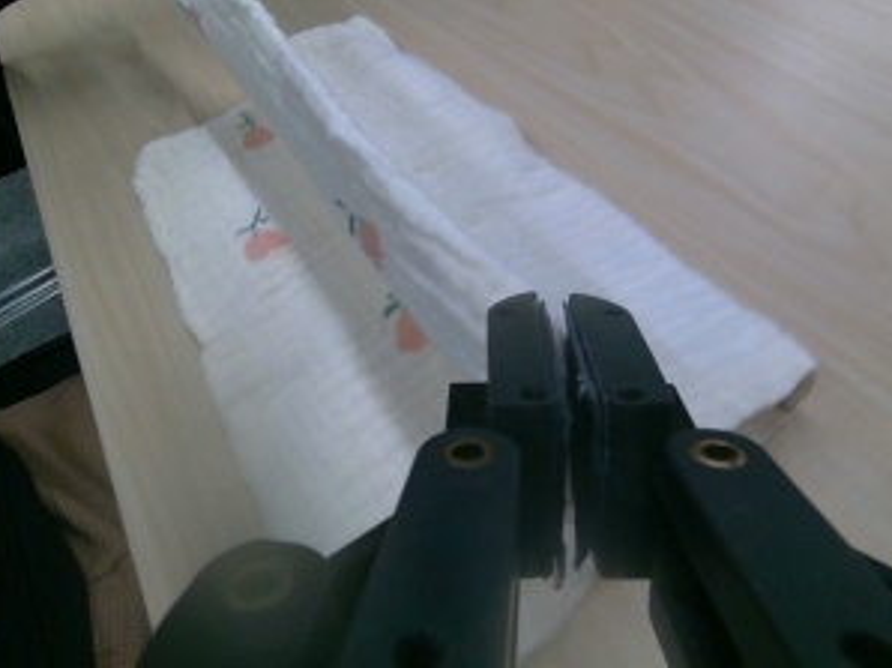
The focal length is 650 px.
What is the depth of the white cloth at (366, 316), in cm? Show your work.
True span ≈ 16.4 cm
Endpoints: (245, 473), (513, 127)
Apparent span = √((513 − 245)² + (473 − 127)²) = 438 px
Depth = focal length × true span / apparent span = 650 × 16.4 / 438 = 24.3 cm
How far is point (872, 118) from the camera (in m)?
0.24
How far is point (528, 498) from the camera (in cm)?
7.7
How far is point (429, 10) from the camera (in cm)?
34.1
